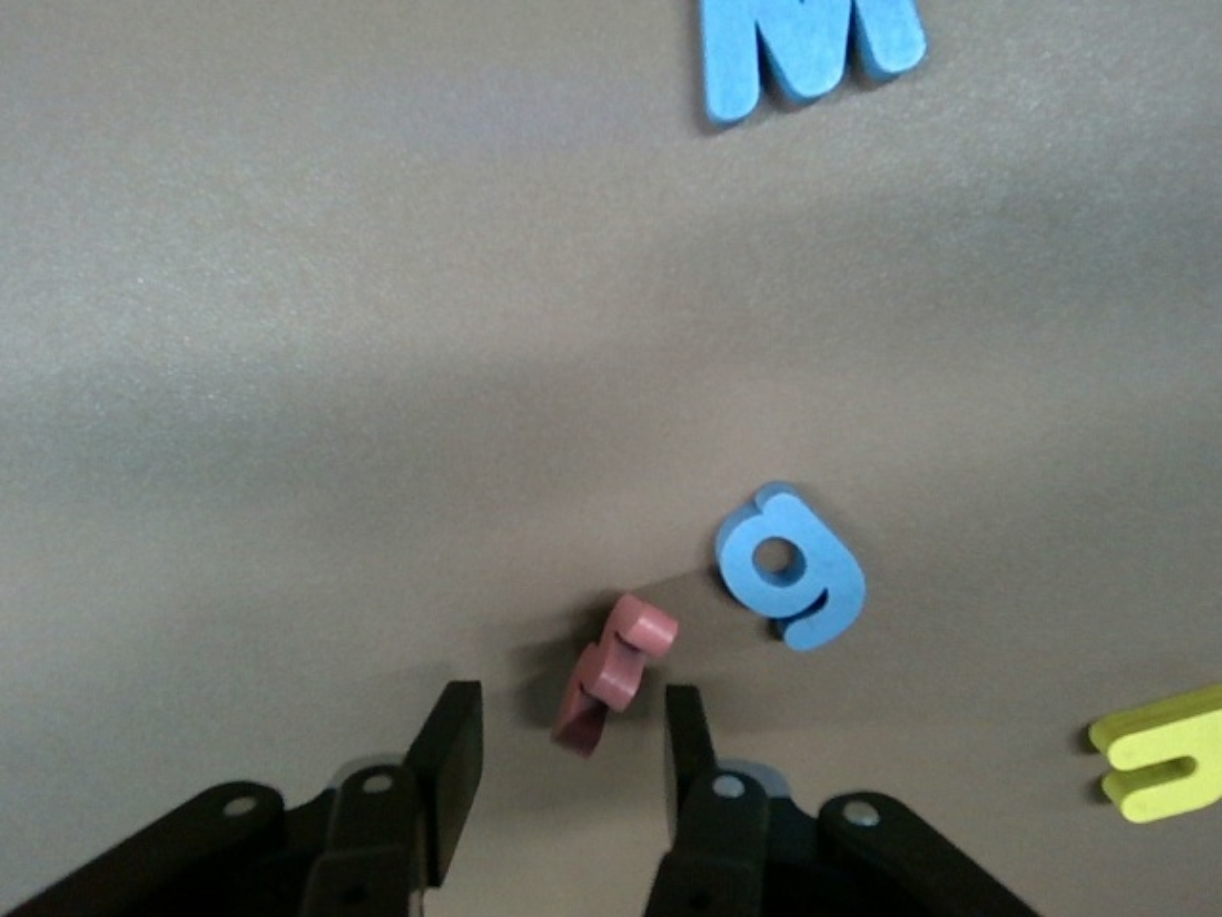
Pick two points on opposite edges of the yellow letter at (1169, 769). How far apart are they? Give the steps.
Actual size: about 2.5 cm
Edge pixels: (1152, 703), (1181, 812)
Apparent size = sqrt((1181 - 1152)^2 + (812 - 703)^2) = 113 px
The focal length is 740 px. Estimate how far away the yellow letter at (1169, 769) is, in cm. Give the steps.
Distance = focal length * actual size / apparent size = 740 * 2.5 / 113 = 16.4 cm
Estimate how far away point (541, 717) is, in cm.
17.1
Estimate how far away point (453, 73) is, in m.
0.138
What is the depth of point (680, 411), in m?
0.152
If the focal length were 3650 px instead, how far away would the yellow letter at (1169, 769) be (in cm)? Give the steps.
Distance = focal length * actual size / apparent size = 3650 * 2.5 / 113 = 80.8 cm
